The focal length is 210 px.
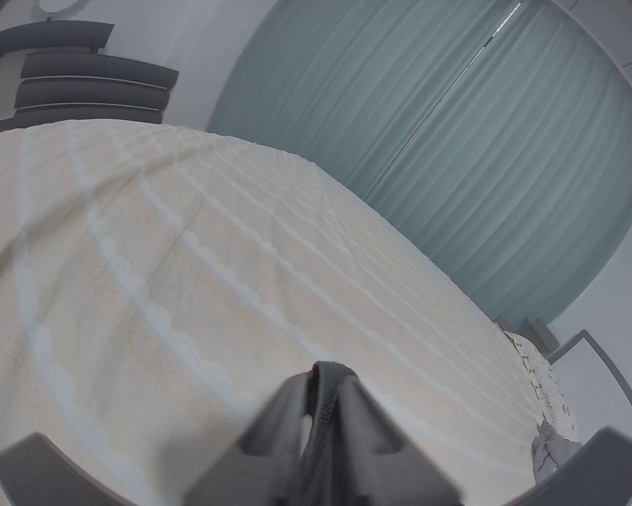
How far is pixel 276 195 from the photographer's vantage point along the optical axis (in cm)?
40.1

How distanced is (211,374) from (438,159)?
4.675 ft

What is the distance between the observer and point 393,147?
117.4 centimetres

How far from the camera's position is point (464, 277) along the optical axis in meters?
1.181

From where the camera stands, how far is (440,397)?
20.3 centimetres

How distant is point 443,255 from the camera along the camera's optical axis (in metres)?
1.211

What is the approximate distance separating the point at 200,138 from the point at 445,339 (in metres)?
0.695

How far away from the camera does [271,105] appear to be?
140.7 centimetres

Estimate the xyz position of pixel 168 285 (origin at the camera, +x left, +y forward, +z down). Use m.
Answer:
(0.114, 0.137, 0.023)

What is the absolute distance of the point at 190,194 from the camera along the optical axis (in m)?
0.239

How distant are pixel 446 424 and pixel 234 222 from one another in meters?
0.365

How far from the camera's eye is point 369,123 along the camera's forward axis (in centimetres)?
119.1

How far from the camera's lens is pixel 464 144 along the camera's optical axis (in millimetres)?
994

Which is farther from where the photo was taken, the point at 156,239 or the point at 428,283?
the point at 428,283

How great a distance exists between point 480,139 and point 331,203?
113.0 centimetres

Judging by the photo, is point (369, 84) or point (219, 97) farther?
point (219, 97)

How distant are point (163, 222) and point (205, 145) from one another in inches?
12.24

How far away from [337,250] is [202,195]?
22.8 cm

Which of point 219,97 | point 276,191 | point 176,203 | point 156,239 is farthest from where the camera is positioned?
point 219,97

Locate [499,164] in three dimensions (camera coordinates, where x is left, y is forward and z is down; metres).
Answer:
(-1.095, 0.931, -0.564)

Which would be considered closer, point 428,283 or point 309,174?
point 428,283

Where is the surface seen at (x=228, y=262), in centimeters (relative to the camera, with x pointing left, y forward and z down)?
(8.6, 19.3, 0.9)

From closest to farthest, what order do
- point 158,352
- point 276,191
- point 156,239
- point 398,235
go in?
1. point 158,352
2. point 156,239
3. point 276,191
4. point 398,235
